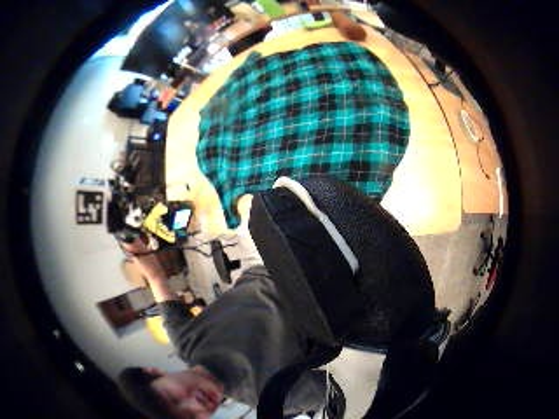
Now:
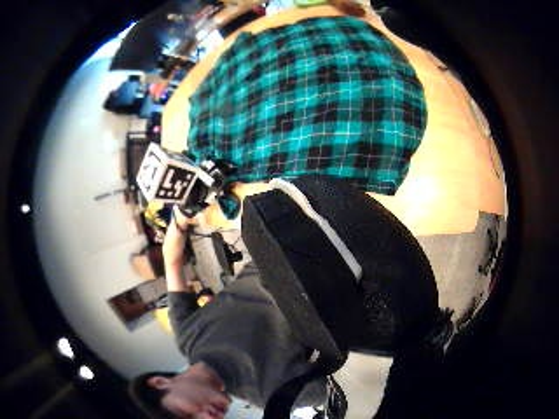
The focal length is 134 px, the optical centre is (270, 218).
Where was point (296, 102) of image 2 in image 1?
[299, 126]
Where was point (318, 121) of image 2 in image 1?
[318, 143]
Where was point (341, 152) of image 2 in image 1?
[337, 168]
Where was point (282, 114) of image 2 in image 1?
[288, 135]
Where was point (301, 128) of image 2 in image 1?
[304, 148]
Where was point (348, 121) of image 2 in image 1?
[342, 142]
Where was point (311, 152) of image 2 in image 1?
[312, 168]
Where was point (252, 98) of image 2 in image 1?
[261, 118]
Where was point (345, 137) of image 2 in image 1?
[339, 156]
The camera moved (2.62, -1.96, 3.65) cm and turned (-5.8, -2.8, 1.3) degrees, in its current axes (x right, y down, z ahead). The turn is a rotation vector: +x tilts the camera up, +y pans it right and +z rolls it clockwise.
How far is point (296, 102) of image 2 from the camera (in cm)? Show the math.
In image 1: (299, 126)
Lens distortion: too large to triangulate
Depth ≈ 19.7 cm
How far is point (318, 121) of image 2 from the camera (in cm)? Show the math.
In image 1: (318, 143)
Lens distortion: too large to triangulate
Depth ≈ 18.9 cm
